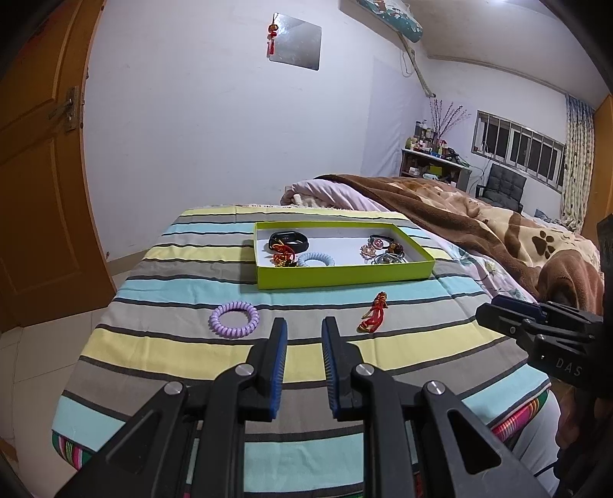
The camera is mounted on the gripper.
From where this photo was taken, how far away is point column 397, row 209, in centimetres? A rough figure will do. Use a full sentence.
The estimated depth of point column 397, row 209 from the camera is 76 centimetres.
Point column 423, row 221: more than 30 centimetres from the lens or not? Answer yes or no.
yes
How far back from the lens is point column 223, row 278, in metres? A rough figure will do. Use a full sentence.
The estimated depth of point column 223, row 278 from the camera is 0.31 metres.
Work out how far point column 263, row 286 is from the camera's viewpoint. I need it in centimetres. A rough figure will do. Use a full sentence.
Seen from the camera, point column 263, row 286 lies at a depth of 30 centimetres.
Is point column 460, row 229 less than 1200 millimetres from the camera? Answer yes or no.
yes
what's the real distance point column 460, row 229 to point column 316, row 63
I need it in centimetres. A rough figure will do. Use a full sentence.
The segment joining point column 460, row 229 and point column 316, row 63 has a length of 142 centimetres.
